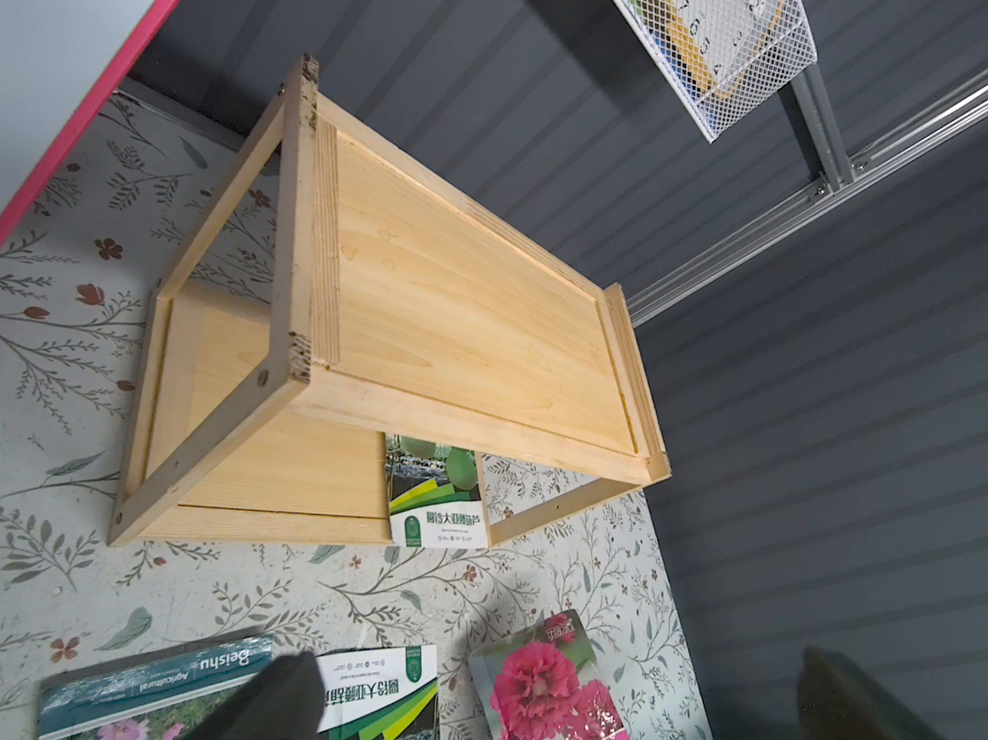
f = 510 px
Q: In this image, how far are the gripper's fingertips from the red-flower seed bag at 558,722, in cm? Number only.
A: 39.8
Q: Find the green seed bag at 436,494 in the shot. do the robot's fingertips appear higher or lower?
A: lower
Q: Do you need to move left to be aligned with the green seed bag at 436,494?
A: yes
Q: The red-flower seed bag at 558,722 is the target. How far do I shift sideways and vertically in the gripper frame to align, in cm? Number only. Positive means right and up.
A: [0.5, -34.2]
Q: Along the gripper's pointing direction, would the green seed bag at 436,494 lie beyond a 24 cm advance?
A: yes
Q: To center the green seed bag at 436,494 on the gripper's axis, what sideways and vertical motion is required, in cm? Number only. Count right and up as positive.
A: [-10.8, -20.8]
